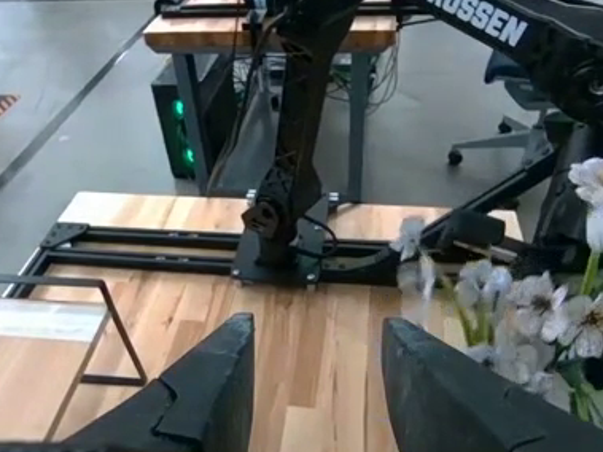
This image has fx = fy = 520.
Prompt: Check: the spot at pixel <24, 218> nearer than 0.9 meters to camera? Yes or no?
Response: no

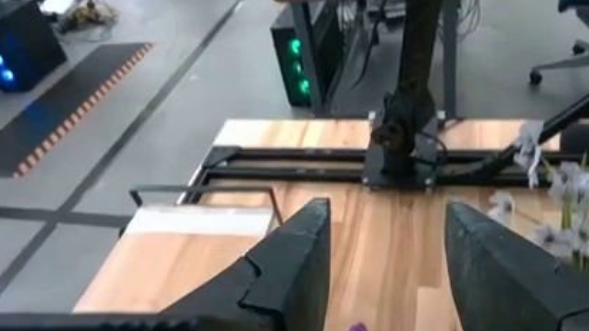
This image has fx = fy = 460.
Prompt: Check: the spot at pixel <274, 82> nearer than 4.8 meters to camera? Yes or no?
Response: yes

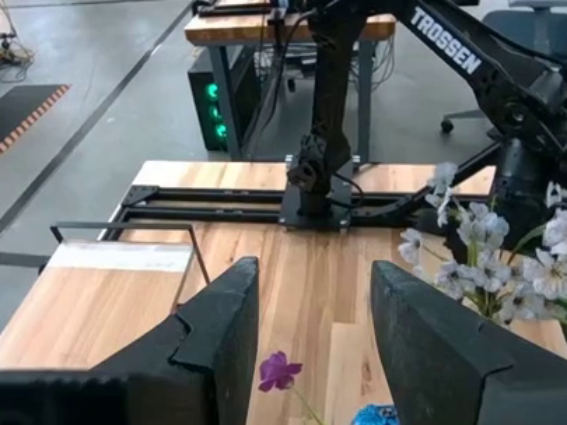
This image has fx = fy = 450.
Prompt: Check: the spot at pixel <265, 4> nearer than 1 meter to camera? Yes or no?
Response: no

